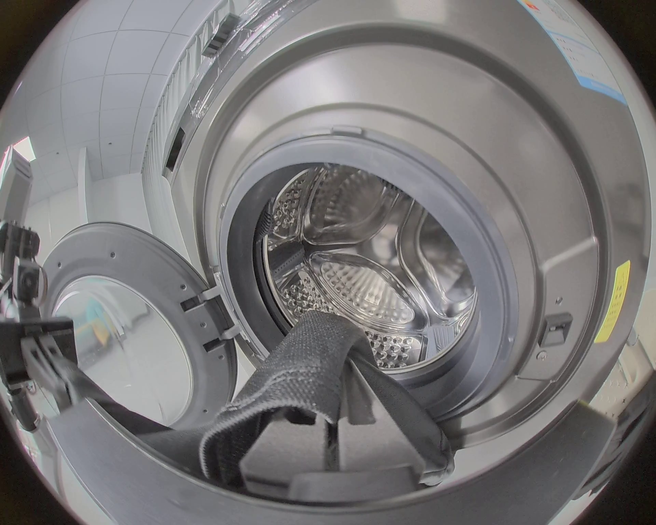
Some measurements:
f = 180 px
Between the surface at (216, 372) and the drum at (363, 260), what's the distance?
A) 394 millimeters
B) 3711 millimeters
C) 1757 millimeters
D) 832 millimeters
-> A
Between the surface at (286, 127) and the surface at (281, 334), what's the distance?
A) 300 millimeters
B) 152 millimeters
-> A
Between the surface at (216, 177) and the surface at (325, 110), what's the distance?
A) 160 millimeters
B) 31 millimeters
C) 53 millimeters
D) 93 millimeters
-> A
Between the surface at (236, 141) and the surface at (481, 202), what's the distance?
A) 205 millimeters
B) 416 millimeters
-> A
